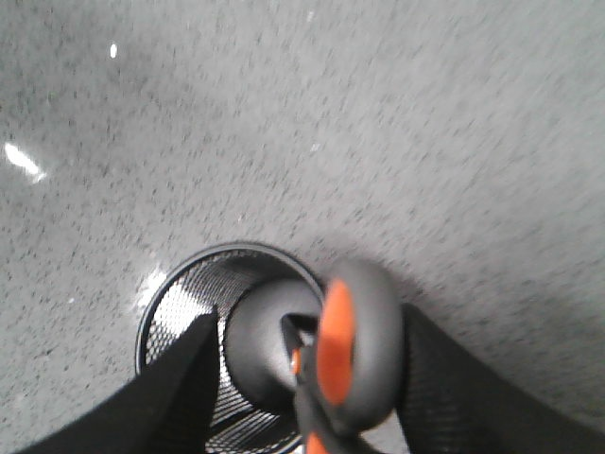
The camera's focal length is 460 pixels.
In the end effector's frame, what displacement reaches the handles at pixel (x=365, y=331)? 1.2 cm to the right, 1.1 cm up, 1.1 cm back
